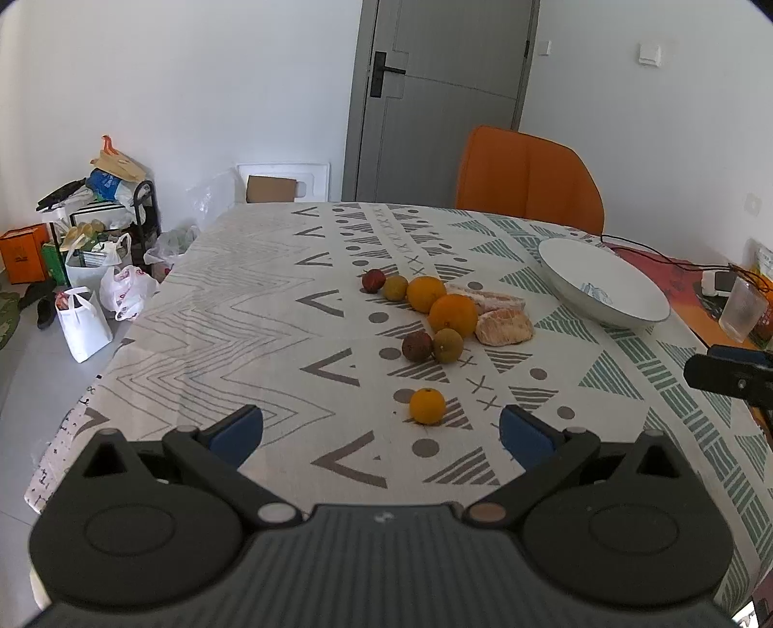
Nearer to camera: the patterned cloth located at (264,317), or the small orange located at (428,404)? Looks like the small orange.
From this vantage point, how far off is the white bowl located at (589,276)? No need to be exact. Approximately 46 cm.
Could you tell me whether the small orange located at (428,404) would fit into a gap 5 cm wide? yes
